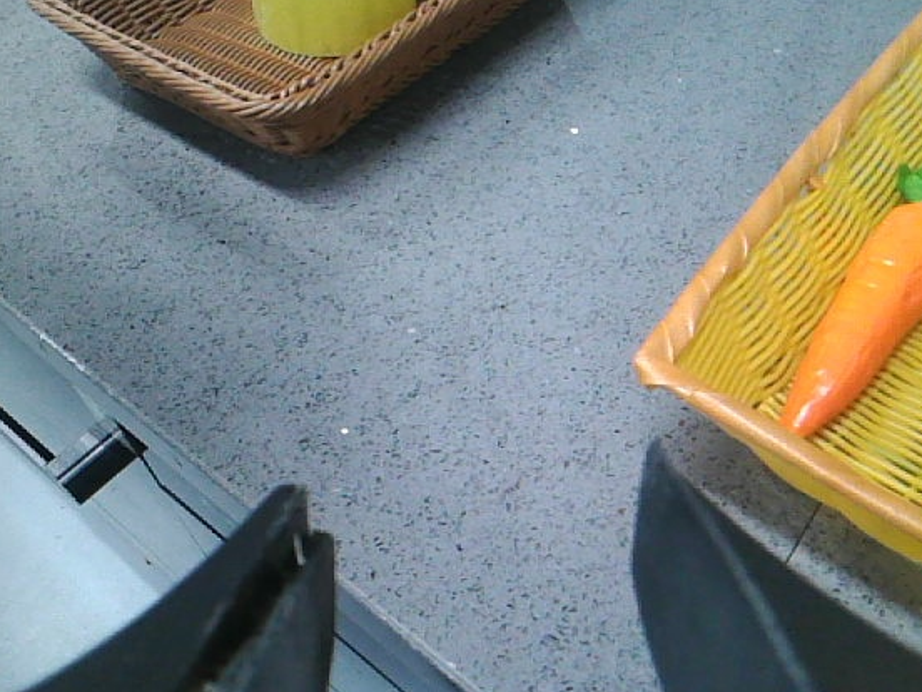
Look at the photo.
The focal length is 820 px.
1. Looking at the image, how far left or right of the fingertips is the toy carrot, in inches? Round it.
right 7
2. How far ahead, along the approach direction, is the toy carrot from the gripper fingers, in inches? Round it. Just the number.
10
